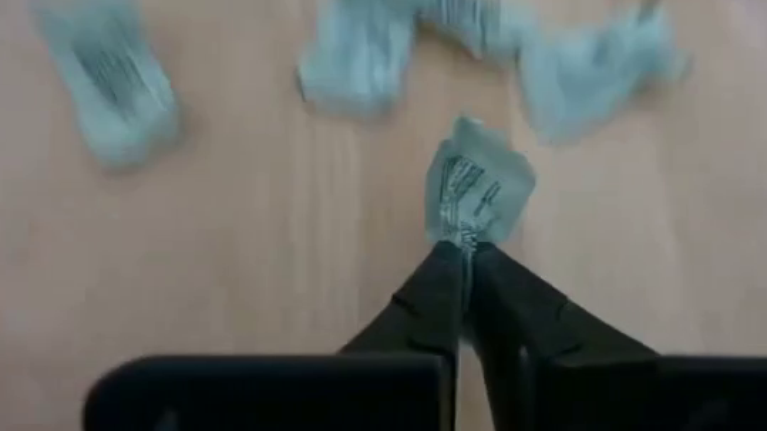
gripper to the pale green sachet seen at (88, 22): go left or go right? left
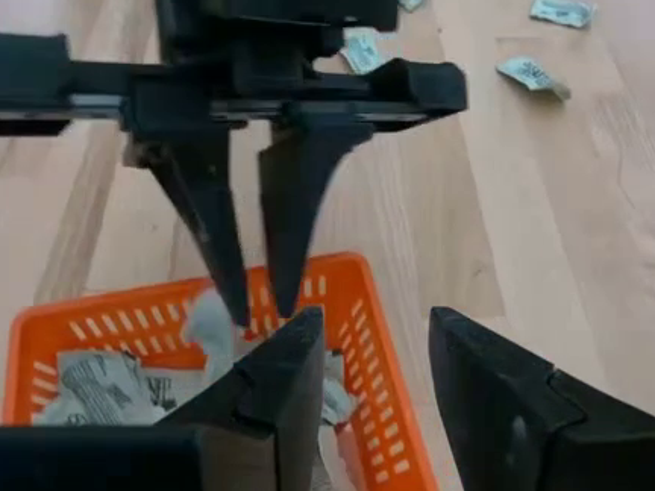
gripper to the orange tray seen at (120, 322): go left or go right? left
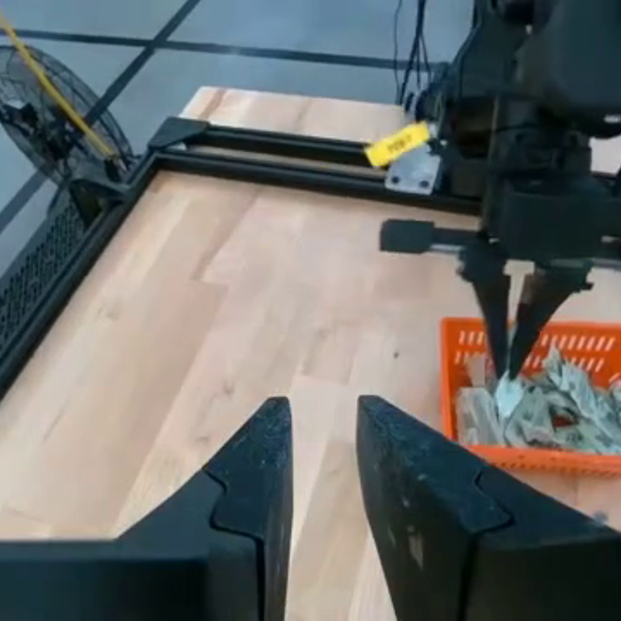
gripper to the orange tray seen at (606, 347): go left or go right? right
